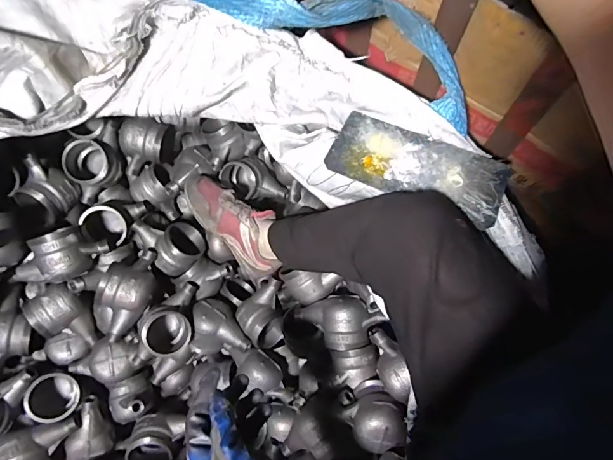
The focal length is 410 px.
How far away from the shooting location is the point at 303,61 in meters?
0.570

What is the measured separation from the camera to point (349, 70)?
55.6 centimetres

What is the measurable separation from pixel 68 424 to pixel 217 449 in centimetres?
45.5

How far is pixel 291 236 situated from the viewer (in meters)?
0.671

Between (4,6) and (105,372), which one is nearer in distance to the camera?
(4,6)

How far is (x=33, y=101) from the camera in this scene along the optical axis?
580 mm

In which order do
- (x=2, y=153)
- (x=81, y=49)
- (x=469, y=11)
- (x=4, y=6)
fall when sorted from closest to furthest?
1. (x=469, y=11)
2. (x=4, y=6)
3. (x=81, y=49)
4. (x=2, y=153)

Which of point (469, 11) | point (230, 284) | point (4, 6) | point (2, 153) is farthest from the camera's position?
point (230, 284)

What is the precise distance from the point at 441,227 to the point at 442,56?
0.751 feet

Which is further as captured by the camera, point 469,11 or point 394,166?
point 394,166

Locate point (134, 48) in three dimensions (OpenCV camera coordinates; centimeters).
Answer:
(-24.0, -25.2, 56.9)

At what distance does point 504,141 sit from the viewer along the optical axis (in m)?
0.612

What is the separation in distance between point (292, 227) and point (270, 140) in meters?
0.148

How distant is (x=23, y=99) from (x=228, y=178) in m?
0.357

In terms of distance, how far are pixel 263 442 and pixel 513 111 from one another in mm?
667

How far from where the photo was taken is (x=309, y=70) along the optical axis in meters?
0.573

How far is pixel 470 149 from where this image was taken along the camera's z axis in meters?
0.568

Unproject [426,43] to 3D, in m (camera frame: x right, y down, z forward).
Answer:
(0.150, -0.232, 0.505)

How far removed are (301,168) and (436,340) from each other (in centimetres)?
31.8

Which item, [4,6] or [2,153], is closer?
[4,6]

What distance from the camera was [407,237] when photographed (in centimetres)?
45.6

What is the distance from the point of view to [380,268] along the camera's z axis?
0.492 meters

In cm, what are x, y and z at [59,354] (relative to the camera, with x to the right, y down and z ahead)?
(-44.1, 22.2, 72.9)
